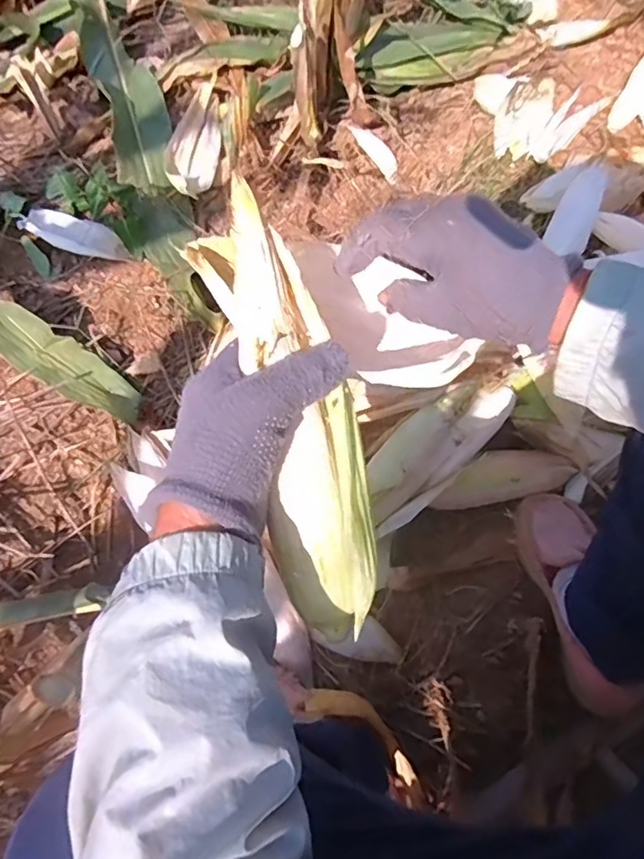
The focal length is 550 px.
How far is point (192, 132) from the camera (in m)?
0.859
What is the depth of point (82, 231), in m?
0.810
